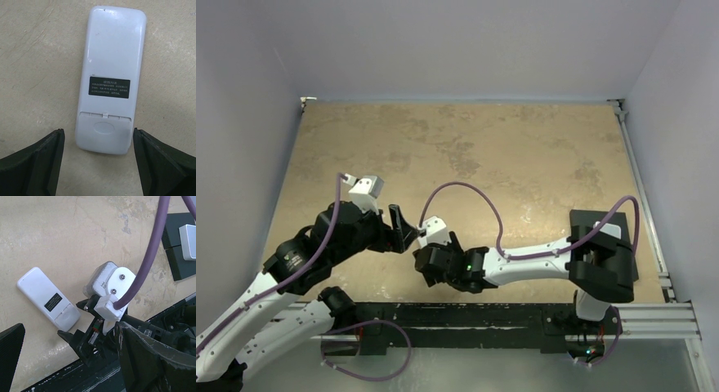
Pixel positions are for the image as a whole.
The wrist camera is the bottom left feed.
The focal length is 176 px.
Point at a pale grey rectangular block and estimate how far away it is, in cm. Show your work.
Position in the image: (191, 241)
Edge pixels: (188, 224), (194, 260)
Size in the image = sqrt((194 - 188)^2 + (260 - 224)^2) = 36 px
Real size: about 10.8 cm
Distance from the camera = focal length * real size / size in the image = 176 * 10.8 / 36 = 52.8 cm
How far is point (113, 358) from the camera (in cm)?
40.5
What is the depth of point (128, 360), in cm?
11.2
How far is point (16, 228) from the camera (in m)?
0.339
